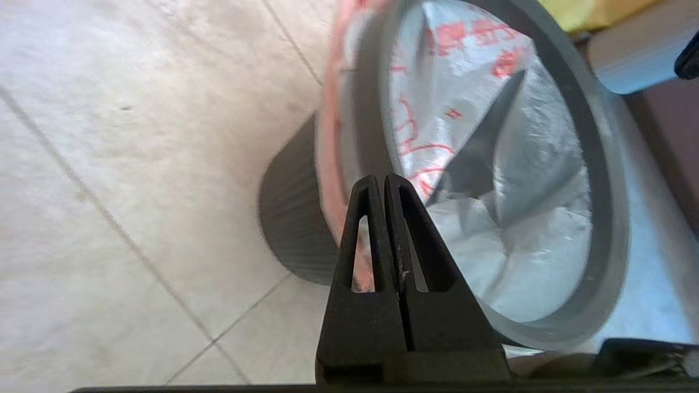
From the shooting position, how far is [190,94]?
410 millimetres

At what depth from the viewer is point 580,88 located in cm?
29.2

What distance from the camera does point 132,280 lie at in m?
0.352

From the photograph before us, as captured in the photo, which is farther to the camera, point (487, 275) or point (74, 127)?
point (74, 127)

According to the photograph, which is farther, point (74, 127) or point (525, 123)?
point (74, 127)

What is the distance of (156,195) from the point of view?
375 mm

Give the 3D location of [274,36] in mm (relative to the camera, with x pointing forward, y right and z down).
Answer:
(476, -100, -221)

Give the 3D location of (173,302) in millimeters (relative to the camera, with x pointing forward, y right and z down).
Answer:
(367, -181, 105)

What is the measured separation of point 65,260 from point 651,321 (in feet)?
3.884

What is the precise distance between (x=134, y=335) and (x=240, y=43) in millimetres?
355

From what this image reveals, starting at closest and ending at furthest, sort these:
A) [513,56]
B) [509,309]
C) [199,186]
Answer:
[509,309]
[513,56]
[199,186]

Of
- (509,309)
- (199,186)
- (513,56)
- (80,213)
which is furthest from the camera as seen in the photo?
(199,186)

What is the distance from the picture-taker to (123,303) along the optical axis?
0.345 meters

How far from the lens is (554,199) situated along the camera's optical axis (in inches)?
11.53

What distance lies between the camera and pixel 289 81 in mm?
478

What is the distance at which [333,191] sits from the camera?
194 mm

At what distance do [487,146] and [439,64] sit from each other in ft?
0.311

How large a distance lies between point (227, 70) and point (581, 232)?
41.3cm

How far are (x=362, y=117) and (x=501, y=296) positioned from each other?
0.533 feet

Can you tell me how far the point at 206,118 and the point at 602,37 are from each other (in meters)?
0.741

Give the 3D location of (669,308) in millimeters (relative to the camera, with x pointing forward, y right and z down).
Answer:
(936, 849, 284)

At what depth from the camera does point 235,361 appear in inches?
15.16

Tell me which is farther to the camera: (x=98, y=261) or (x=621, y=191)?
(x=98, y=261)
